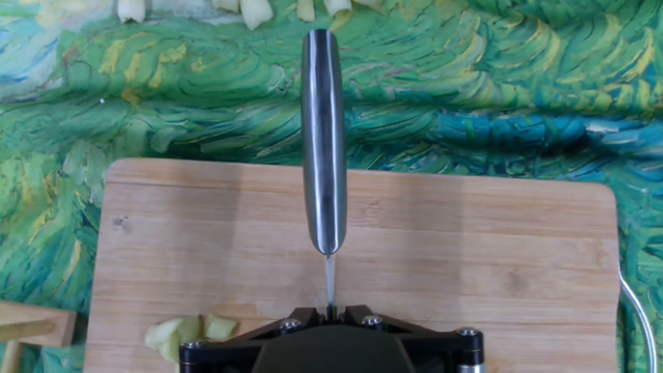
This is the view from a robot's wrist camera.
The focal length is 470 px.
How far apart, point to point, are the surface at (481, 270) and the surface at (381, 117)?
(a) 12.2 cm (b) 26.5 cm
Answer: a
Quick one: depth of the surface at (381, 117)?
(a) 56.4 cm (b) 31.9 cm
Answer: b
How far away from the viewer does the surface at (16, 31) sit?
(a) 14.9 cm (b) 32.2 cm
Answer: b
Camera distance of the surface at (22, 224)?
(a) 3.1 cm (b) 6.6 cm (c) 14.1 cm (d) 30.0 cm
Answer: d
what depth is the surface at (47, 184) at
(a) 62.7 cm (b) 30.5 cm
Answer: b
Taking 50 cm as the threshold, is the surface at (481, 270) beyond it from the camera?
(a) No (b) Yes
Answer: a
More than 60 cm between the camera and the surface at (270, 313)?
(a) No (b) Yes
Answer: a
Based on this photo, what's the distance between the surface at (22, 224) and the surface at (578, 287)?
(a) 69.2 cm (b) 36.6 cm (c) 130.8 cm
Answer: b
